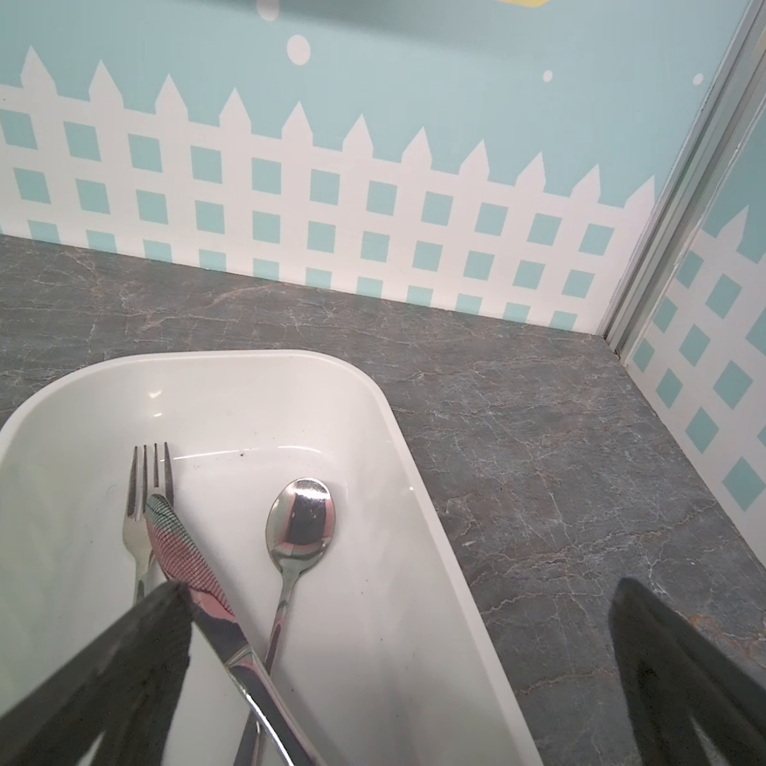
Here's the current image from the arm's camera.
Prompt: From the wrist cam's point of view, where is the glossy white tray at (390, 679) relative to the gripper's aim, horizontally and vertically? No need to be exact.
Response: 2 mm to the left, 104 mm down

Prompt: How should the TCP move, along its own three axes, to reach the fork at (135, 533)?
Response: 130 mm to the left, 78 mm down, 96 mm forward

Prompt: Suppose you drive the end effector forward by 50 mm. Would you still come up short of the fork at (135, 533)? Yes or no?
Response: yes

